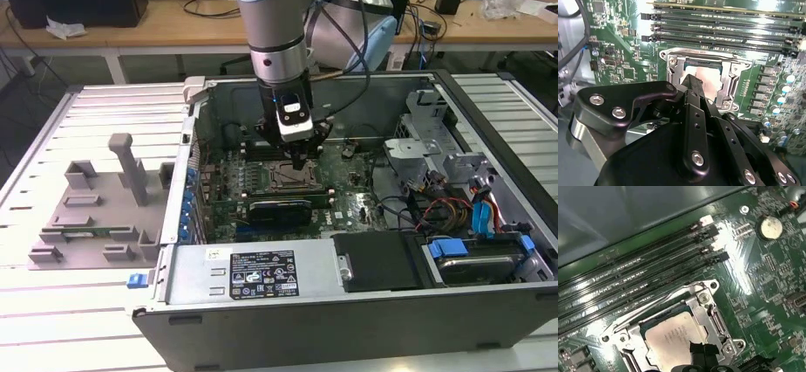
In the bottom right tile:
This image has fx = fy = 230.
(1) The coin battery seen at (x=771, y=227) and the cpu seen at (x=699, y=347): distance (cm)?
Solution: As the crow flies, the coin battery seen at (x=771, y=227) to the cpu seen at (x=699, y=347) is 11.7 cm.
(2) What's the depth to the cpu seen at (x=699, y=347) (cm)?
Solution: The range from the camera to the cpu seen at (x=699, y=347) is 15.4 cm.
(3) Camera distance of the coin battery seen at (x=771, y=227) (cm)?
Solution: In camera coordinates, the coin battery seen at (x=771, y=227) has a depth of 19.4 cm.
(4) What is the depth value of pixel (x=791, y=294) (cm)?
Solution: Pixel (x=791, y=294) appears at a camera distance of 20.5 cm.
(5) In this photo, does pixel (x=675, y=197) lie less than 20 cm from the point the shot was taken from? True or false?
Solution: true
(6) Tell me how far into the scene pixel (x=802, y=340) sits, measured from the camera. Answer in cm.
Solution: Along the camera's viewing axis, pixel (x=802, y=340) is 20.9 cm out.
